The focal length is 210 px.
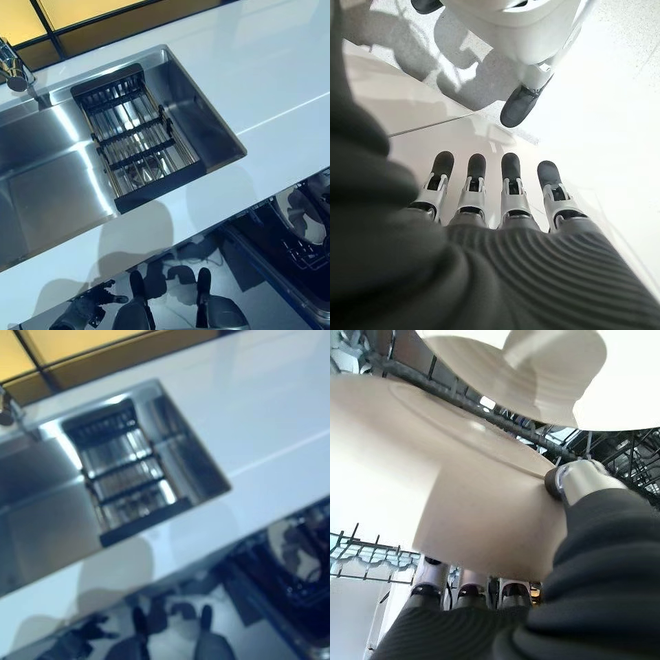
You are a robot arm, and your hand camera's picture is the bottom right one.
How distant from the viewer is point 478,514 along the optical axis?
0.09 meters

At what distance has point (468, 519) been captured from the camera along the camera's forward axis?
88 mm

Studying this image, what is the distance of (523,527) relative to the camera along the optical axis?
0.09 m

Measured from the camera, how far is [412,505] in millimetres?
82
